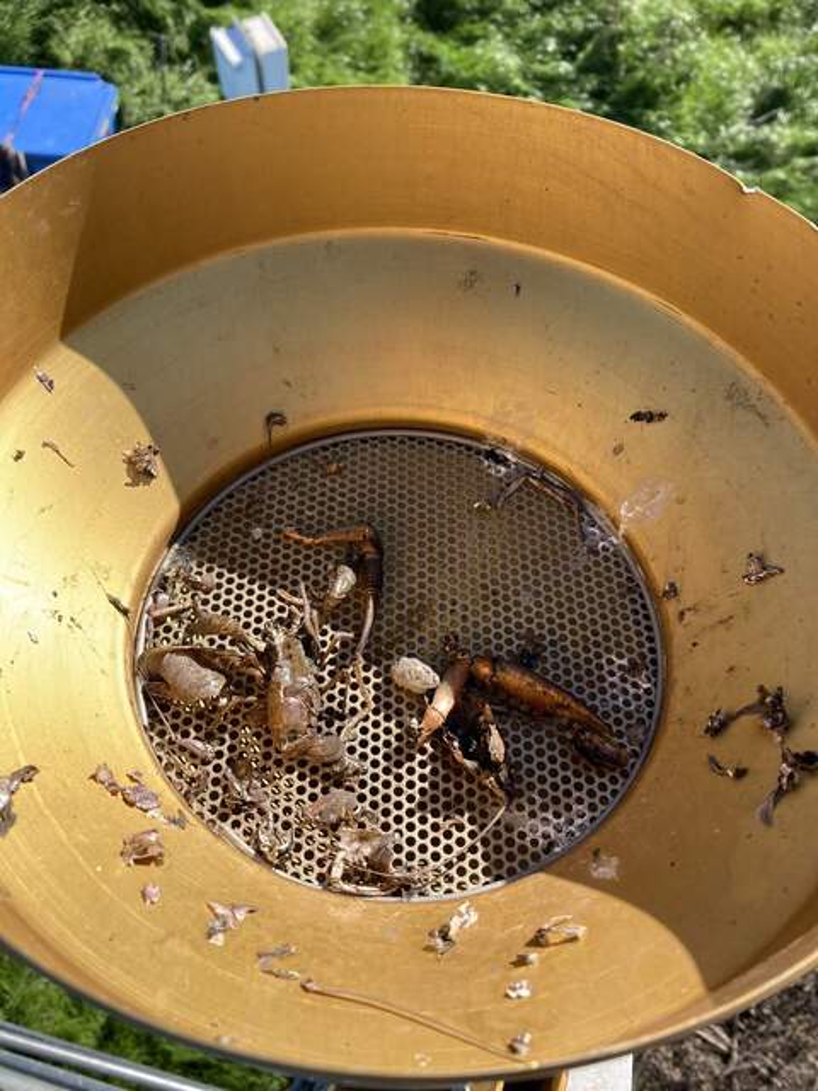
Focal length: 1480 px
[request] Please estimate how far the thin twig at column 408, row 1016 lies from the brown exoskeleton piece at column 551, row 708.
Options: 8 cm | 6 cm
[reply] 8 cm
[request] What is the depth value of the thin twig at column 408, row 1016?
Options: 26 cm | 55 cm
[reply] 26 cm
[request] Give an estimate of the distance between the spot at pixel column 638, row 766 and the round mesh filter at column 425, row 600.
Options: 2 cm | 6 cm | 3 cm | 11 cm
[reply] 6 cm
